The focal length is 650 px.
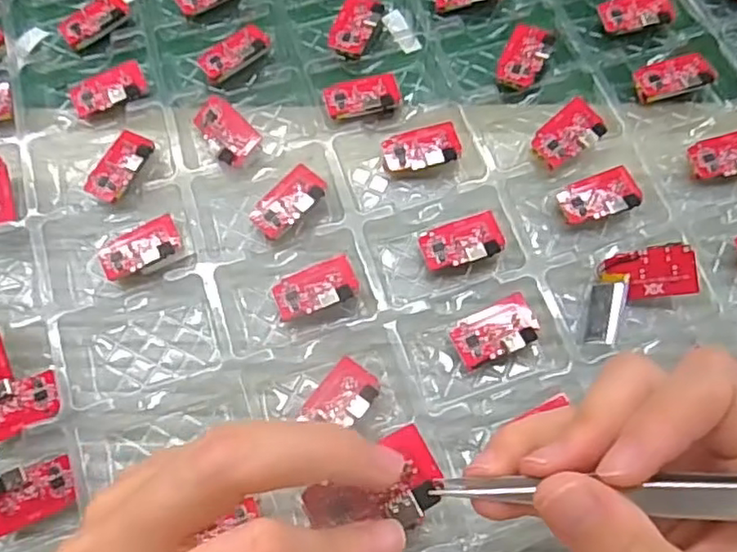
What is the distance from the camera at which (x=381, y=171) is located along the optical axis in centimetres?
30.9

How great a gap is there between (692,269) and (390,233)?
5.04 inches

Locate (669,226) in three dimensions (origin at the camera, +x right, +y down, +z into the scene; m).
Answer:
(0.127, -0.021, 0.276)

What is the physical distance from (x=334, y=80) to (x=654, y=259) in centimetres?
17.1

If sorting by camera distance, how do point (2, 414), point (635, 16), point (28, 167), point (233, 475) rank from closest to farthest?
point (233, 475)
point (2, 414)
point (28, 167)
point (635, 16)

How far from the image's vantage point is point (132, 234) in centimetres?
29.4

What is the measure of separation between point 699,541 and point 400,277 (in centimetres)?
15.9

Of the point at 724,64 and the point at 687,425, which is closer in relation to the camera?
the point at 687,425

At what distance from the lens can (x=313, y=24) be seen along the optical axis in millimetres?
347

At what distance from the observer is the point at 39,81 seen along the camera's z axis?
12.92 inches

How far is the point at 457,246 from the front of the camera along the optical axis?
285 millimetres

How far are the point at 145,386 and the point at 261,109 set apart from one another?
14.4 cm

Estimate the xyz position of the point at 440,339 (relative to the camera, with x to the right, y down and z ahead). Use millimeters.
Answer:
(32, 28, 285)

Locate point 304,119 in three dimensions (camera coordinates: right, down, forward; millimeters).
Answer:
(-31, -77, 320)

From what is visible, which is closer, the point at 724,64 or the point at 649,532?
the point at 649,532

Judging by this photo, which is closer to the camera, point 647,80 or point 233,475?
point 233,475

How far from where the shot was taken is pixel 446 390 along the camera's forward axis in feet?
0.896

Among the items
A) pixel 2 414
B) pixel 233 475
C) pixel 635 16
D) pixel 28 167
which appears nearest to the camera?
pixel 233 475

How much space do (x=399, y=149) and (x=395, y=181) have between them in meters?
0.015

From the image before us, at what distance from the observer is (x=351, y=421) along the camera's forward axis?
0.856 ft

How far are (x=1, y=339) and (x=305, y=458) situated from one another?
0.187m

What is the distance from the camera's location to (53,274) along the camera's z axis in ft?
0.946

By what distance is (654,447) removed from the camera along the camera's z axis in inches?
6.09
